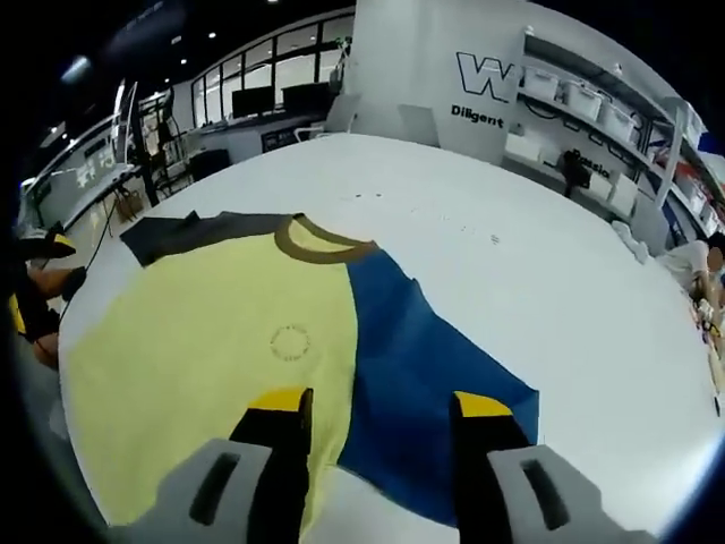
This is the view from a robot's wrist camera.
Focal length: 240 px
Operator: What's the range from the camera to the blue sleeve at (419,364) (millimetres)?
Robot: 169 millimeters
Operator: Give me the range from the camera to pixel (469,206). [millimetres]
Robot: 394 millimeters
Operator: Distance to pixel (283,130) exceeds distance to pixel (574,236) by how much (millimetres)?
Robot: 1339 millimeters
